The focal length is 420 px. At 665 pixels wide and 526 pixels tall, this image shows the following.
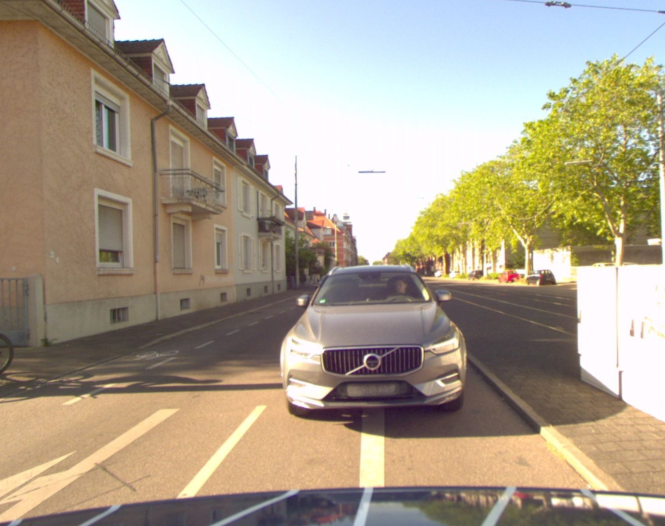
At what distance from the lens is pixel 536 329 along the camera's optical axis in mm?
9929

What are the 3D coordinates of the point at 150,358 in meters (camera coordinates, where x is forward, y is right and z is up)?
(9.41, -3.87, -2.06)

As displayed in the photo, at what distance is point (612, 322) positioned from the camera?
13.8ft

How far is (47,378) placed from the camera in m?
7.73

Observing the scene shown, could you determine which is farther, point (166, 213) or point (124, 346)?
point (166, 213)

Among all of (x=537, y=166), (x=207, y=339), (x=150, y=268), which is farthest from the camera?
(x=537, y=166)

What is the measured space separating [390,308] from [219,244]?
54.2 feet

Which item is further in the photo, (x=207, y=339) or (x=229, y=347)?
(x=207, y=339)

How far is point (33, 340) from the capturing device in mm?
9603

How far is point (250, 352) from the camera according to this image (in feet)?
30.9

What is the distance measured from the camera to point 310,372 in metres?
3.92

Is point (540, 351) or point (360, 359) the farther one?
point (540, 351)

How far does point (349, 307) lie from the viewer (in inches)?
253

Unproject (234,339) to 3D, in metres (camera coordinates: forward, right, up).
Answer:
(11.49, -2.55, -2.06)

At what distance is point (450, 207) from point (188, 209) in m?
62.0

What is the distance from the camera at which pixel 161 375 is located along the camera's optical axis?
300 inches

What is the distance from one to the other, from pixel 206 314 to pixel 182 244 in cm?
291

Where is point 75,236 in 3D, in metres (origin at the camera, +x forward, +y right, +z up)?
(10.98, -6.23, 0.63)

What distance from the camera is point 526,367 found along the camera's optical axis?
6.24 m

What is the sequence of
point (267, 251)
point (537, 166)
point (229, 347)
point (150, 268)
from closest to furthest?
point (229, 347)
point (150, 268)
point (537, 166)
point (267, 251)

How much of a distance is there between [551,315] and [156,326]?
12.7 metres

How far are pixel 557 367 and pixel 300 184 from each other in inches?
1344

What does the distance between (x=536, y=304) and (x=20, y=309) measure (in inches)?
650
